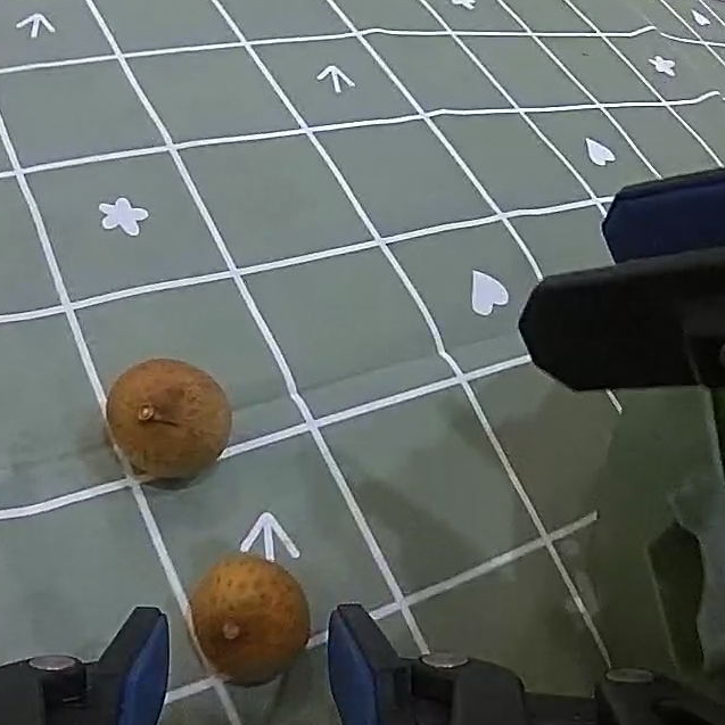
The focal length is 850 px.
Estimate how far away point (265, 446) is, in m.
0.208
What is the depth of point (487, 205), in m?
0.268
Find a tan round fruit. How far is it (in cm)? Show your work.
Pixel: (247, 607)
Edge pixels: (204, 574), (291, 661)
Span in pixels = sqrt((291 - 204)^2 + (661 - 574)^2) = 123 px
True span ≈ 2.5 cm
Depth = focal length * true span / span in pixels = 850 * 2.5 / 123 = 17.3 cm
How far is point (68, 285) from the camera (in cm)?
21.8
